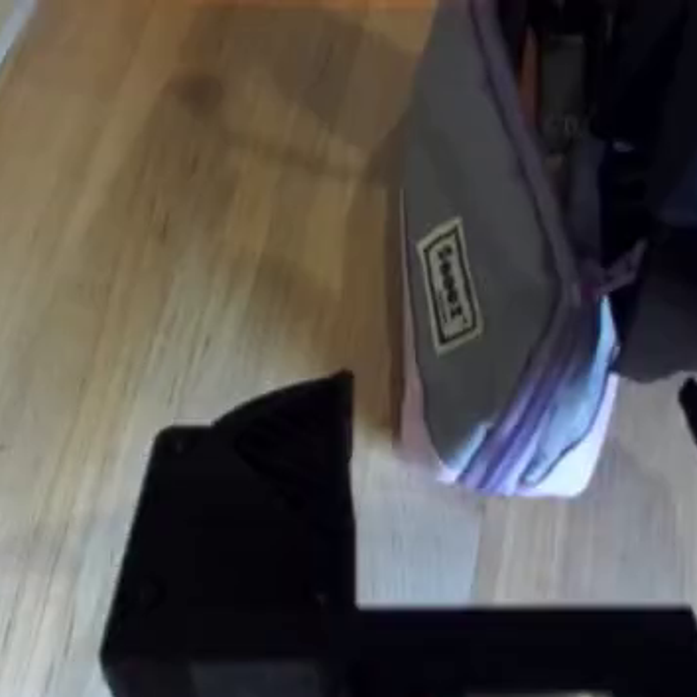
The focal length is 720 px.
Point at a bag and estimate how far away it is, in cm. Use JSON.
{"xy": [510, 384], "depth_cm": 22.2}
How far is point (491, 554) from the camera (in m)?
0.267
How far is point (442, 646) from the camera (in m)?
0.084
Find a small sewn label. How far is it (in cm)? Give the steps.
Pixel: (442, 247)
Endpoints: (440, 225), (460, 346)
Span in pixels = sqrt((460 - 440)^2 + (346 - 225)^2) = 123 px
Physical span ≈ 4.3 cm
Depth = focal length * physical span / span in pixels = 720 * 4.3 / 123 = 25.2 cm
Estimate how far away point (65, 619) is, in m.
0.251
